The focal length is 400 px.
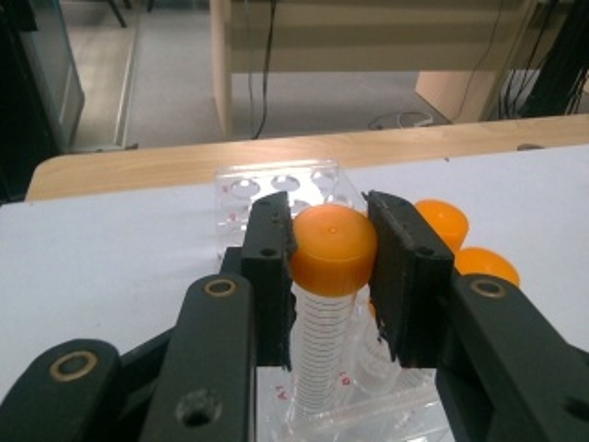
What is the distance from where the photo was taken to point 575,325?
26.2 cm

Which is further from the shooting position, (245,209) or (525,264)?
(525,264)

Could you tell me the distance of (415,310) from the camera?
81mm

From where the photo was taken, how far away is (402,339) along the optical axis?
8.3cm

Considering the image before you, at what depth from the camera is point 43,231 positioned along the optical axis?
287mm

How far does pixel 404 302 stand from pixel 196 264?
0.21m

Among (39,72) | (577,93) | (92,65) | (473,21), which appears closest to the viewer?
(39,72)

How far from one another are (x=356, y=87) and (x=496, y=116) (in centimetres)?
78.6

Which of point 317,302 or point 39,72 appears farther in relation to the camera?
point 39,72

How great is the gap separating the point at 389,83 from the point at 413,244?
8.025 ft

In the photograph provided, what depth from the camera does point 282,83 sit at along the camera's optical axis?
221.9 cm

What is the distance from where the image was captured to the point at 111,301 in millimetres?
246

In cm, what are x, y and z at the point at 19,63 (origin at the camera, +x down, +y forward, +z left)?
(-42.3, 105.0, 74.0)

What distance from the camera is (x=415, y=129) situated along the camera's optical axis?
1.623ft

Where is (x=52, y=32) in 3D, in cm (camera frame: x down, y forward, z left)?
(-65.5, 135.8, 84.0)

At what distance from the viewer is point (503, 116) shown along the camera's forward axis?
1.75 meters

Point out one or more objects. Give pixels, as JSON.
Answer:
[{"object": "clear rack", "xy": [275, 185]}, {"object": "clear graduated tube", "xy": [330, 249]}]

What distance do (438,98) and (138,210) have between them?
2044mm
